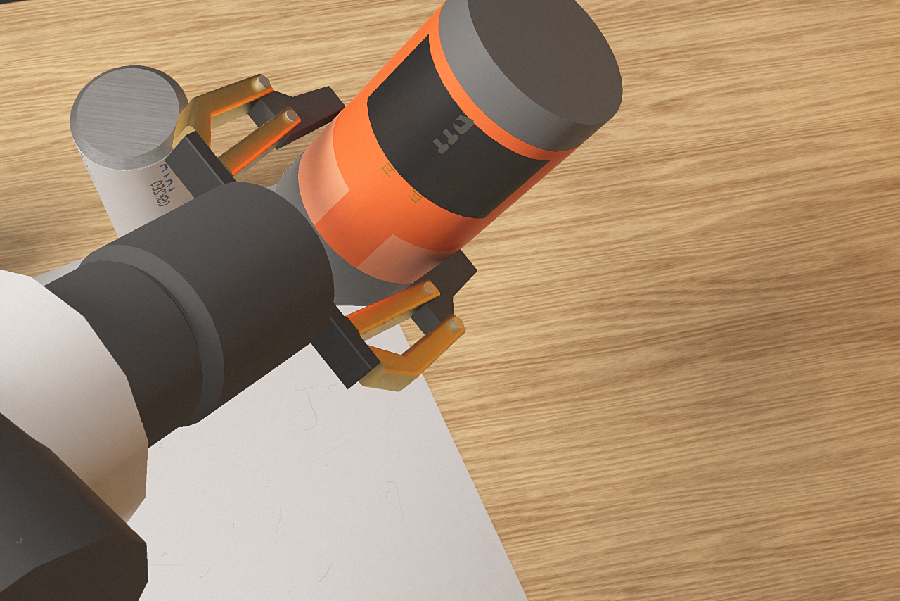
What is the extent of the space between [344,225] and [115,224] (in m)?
0.243

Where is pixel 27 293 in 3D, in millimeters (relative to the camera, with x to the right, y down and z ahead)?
(-103, -2, 360)

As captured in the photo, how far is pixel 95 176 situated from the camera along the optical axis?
662 millimetres

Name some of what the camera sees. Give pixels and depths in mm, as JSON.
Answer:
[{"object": "bottle", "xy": [451, 137], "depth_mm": 466}]

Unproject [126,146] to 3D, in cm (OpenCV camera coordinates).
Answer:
(-14.1, -6.7, 64.3)

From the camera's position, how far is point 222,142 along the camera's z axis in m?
0.797

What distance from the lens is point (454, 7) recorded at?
0.461 metres

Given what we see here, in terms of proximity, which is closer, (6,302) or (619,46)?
(6,302)

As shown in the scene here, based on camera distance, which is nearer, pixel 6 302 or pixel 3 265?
pixel 6 302

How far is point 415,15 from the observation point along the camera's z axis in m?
0.830

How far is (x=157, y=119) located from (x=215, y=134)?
15.1 cm

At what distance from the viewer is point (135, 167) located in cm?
64.3

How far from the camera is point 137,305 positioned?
0.390 m

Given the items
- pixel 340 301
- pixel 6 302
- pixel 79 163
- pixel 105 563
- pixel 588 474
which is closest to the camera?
pixel 105 563

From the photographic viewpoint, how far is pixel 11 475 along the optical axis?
0.308 metres

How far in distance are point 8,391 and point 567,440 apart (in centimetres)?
43.0

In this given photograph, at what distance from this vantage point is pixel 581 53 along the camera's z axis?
0.480m

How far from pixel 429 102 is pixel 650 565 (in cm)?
32.6
